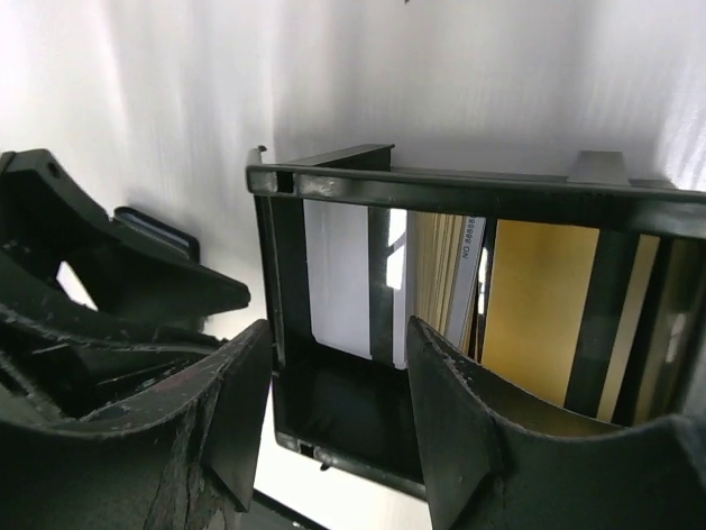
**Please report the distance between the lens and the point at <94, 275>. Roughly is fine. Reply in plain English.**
I'd estimate 217 mm.

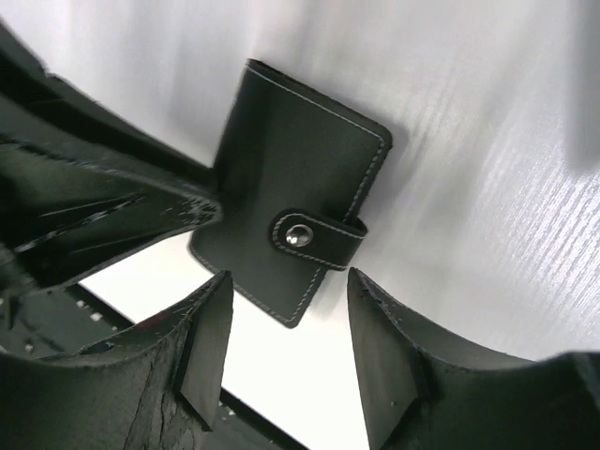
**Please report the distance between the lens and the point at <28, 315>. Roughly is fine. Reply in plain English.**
I'd estimate 320 mm.

